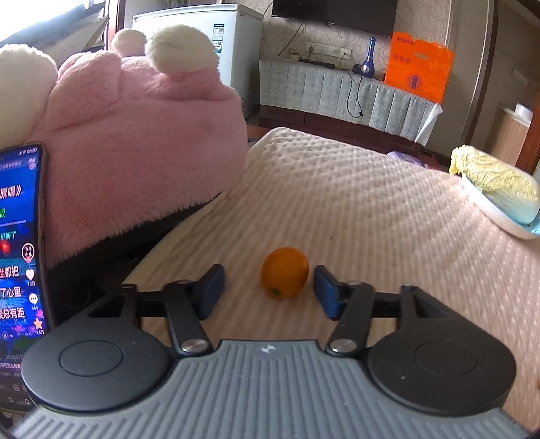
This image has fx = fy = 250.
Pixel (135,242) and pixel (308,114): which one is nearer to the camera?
pixel (135,242)
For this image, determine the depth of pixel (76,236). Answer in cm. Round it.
11cm
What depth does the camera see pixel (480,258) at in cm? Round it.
20cm
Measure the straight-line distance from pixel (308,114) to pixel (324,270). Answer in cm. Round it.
160cm
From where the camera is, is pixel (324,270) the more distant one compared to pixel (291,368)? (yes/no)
yes
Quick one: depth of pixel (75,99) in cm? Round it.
12cm
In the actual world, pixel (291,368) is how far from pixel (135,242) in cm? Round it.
14cm
